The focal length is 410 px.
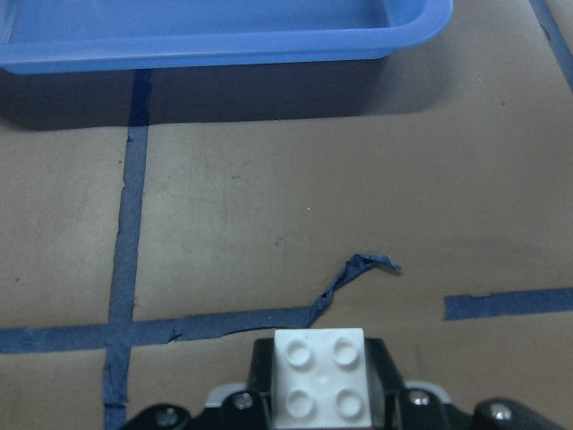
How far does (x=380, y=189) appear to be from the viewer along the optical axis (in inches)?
7.90

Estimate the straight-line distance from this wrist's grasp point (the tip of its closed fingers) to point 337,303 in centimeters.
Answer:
2.9

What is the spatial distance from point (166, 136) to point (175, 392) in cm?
12.2

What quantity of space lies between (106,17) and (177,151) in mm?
110

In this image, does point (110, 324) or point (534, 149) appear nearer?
point (110, 324)

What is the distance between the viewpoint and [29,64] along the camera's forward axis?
0.190m

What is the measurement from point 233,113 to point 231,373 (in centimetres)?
12.9

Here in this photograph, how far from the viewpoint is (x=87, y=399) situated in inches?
6.27

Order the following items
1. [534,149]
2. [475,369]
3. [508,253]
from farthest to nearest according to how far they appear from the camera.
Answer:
1. [534,149]
2. [508,253]
3. [475,369]

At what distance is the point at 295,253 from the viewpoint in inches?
7.33

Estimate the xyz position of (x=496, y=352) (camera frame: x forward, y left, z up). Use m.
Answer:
(0.169, -0.084, -0.057)

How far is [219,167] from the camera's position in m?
0.205

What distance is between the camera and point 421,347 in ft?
0.556

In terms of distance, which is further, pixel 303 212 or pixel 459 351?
pixel 303 212

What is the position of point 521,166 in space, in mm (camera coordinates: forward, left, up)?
(208, -115, 23)

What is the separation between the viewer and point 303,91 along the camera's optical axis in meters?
0.226

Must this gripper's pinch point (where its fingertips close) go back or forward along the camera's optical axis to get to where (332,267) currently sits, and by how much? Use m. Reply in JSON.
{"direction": "forward", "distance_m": 0.024}

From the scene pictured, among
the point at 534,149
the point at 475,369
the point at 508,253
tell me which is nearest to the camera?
the point at 475,369

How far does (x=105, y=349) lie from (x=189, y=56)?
13.4 centimetres

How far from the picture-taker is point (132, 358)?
0.166 meters

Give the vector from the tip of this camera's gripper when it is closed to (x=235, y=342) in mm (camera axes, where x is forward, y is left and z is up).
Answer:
(10, 34, 7)

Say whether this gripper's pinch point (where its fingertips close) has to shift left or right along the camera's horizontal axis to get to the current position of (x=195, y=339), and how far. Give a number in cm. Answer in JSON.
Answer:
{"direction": "left", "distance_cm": 5.0}

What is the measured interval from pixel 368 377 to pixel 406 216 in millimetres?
87

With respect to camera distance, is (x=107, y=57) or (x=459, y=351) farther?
(x=107, y=57)

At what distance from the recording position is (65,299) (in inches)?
6.92

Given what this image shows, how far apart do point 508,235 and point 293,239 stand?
3.92 inches

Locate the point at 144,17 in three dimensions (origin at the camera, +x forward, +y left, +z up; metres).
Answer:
(0.248, 0.089, 0.117)
